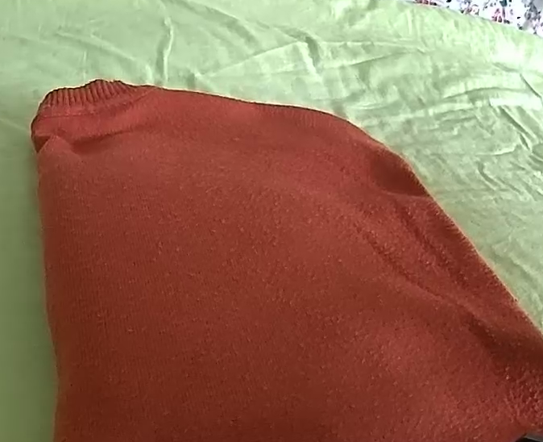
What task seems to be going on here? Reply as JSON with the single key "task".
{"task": "handling or folding a sweater laid on a sheet"}
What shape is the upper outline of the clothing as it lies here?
It slopes down from the ribbed part at the upper left towards the lower right, with a rounded bend along the way.
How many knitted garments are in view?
There is one knitted garment in view.
Work out which of the point at x=201, y=148 and the rust-orange knit garment at pixel x=250, y=335 is closer to the camera.
The rust-orange knit garment at pixel x=250, y=335
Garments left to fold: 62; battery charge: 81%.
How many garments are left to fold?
There are 62 garments left to fold.
How far from the camera would you say the point at x=89, y=322 is, in millimeters?
Approximately 190 mm
